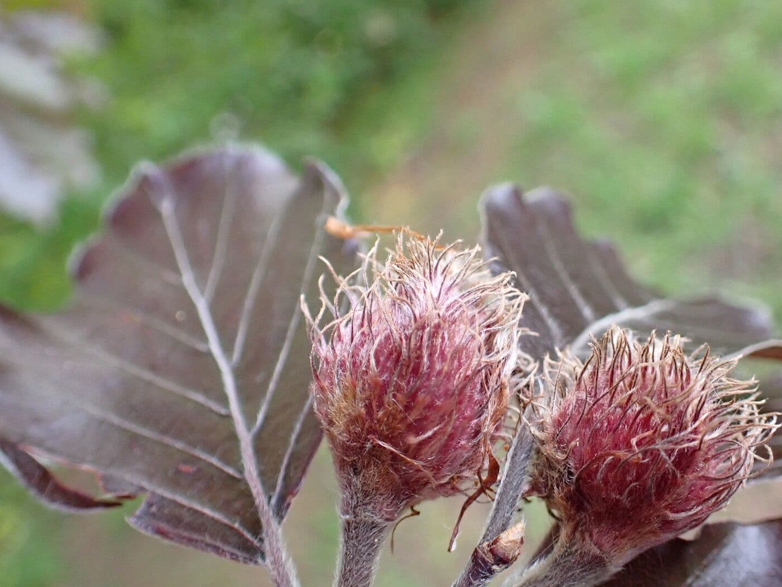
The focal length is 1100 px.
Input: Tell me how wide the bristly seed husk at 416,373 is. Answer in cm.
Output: I'd say 1.4 cm.
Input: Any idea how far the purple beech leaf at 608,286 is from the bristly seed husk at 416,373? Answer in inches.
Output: They're about 1.7 in apart.
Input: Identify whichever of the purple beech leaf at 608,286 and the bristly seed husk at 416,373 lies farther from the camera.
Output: The purple beech leaf is more distant.
